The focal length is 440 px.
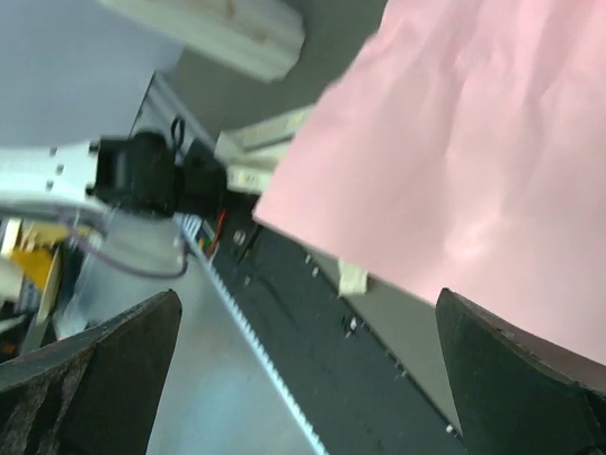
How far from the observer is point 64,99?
70.3 cm

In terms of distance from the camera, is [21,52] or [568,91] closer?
[568,91]

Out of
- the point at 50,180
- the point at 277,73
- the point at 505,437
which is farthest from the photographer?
the point at 277,73

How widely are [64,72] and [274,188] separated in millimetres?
531

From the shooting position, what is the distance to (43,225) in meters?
0.81

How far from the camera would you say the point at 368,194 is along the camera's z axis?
313 mm

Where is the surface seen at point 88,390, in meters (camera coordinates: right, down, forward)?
(-0.043, 0.033, 0.089)

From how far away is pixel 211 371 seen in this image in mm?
541

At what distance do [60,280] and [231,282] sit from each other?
525mm

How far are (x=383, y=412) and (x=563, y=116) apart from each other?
263mm

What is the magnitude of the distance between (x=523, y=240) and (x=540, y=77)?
0.11 meters

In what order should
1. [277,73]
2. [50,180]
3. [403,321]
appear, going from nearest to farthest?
[403,321], [50,180], [277,73]

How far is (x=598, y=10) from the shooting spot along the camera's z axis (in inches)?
11.05

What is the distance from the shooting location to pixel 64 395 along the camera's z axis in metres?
0.08

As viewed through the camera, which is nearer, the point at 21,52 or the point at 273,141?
the point at 273,141

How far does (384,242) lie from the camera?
1.026ft

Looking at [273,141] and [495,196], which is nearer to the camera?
[495,196]

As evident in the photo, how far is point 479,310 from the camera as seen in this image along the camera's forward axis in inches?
4.73

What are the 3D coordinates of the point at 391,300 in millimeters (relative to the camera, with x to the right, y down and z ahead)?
(76, 62, 373)

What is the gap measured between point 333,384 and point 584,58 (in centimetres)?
32.2

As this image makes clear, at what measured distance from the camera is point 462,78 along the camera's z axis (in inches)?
13.15

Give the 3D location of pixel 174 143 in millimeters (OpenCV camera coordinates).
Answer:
(-188, -123, 656)

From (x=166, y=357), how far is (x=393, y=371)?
0.875 ft
